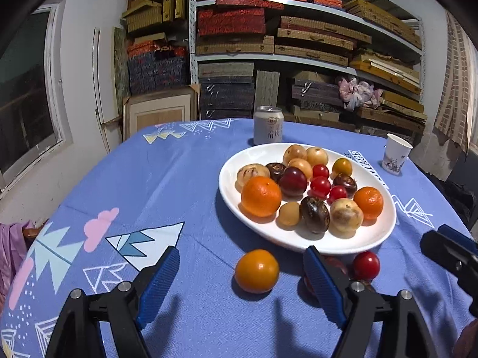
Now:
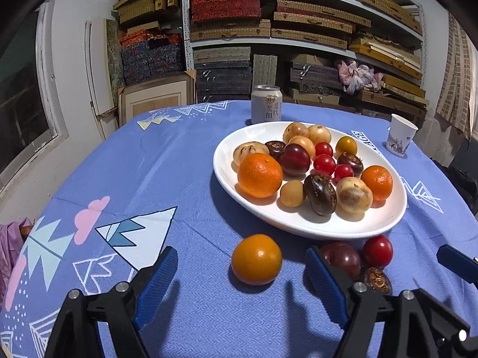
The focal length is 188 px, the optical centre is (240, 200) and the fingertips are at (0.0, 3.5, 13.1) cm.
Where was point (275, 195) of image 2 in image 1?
[274, 214]
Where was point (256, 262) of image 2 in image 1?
[257, 273]
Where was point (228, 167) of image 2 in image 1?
[232, 187]
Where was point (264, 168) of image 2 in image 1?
[265, 190]
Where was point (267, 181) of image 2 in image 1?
[267, 202]
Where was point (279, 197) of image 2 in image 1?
[278, 217]
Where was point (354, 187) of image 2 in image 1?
[346, 207]
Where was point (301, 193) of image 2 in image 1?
[298, 213]
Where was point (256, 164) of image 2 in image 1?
[258, 187]
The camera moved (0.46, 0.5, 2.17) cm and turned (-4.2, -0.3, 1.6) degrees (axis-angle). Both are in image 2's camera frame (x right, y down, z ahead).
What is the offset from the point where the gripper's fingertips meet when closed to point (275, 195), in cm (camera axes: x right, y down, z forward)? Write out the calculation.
Same point in image 1: (274, 214)
Lens distortion: small
With the camera's turn undone = (274, 214) rotated by (4.2, 0.3, -1.6) degrees = (275, 199)
Parallax in y = 199 − 195 = 4 px, too small to triangulate
Depth ≈ 20.5 cm
Right of the camera = (x − centre x) × depth ÷ focal length = (275 − 240) × 20.5 ÷ 188 = 3.8 cm
Down from the camera = (y − centre y) × depth ÷ focal length = (195 − 200) × 20.5 ÷ 188 = -0.5 cm
Offset = (right, down, depth) − fingertips = (3.8, -0.5, 20.5) − (0.0, 3.5, 13.1) = (3.8, -4.0, 7.4) cm
If I closed now, would that point be between the fingertips? no
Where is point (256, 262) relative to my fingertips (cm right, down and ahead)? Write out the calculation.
Same point in image 1: (257, 273)
Lens distortion: small
With the camera's turn undone = (257, 273) rotated by (4.2, 0.3, -1.6) degrees = (259, 257)
Parallax in y = 257 − 262 = -5 px, too small to triangulate
Depth ≈ 12.4 cm
Right of the camera ≈ 1.1 cm
Down from the camera ≈ 4.3 cm
Offset = (right, down, depth) − fingertips = (1.1, 4.3, 12.4) − (0.0, 3.5, 13.1) = (1.1, 0.8, -0.7) cm
If I closed now, would that point be between the fingertips? yes
